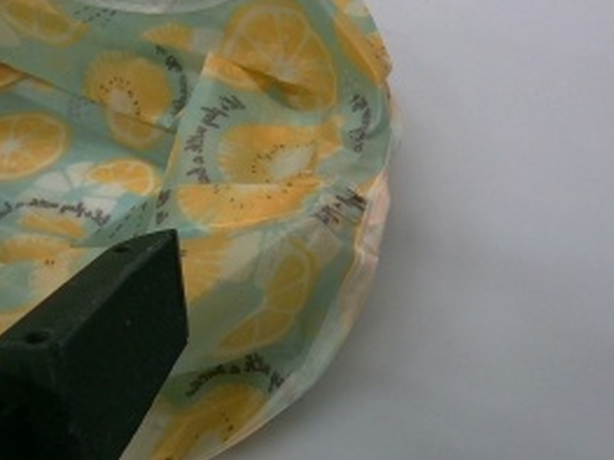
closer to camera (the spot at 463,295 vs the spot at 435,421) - the spot at 435,421
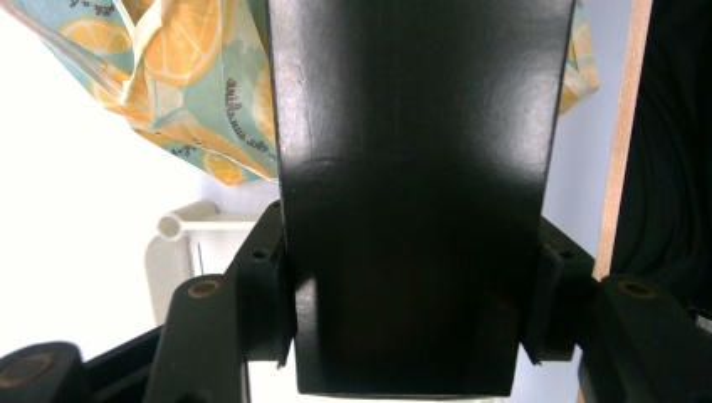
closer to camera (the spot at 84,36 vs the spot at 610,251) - the spot at 84,36
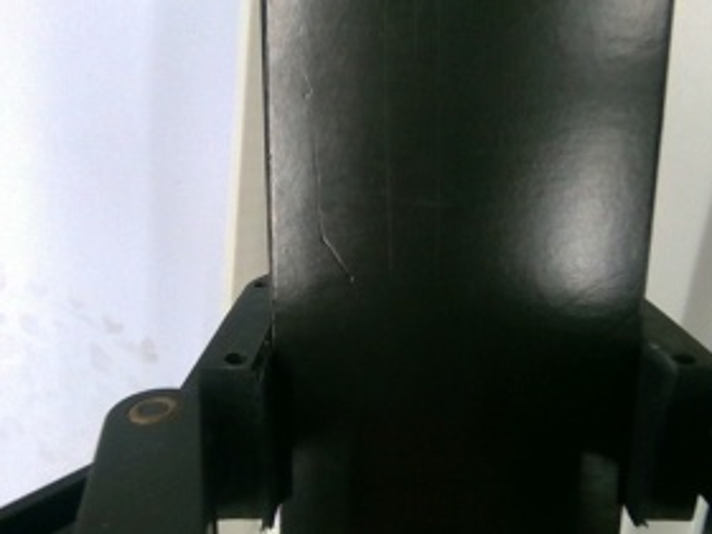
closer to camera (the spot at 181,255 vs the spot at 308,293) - the spot at 308,293
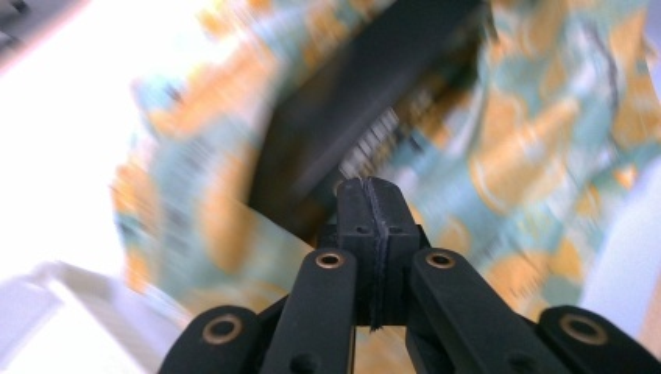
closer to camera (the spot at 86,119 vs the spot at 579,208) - the spot at 579,208
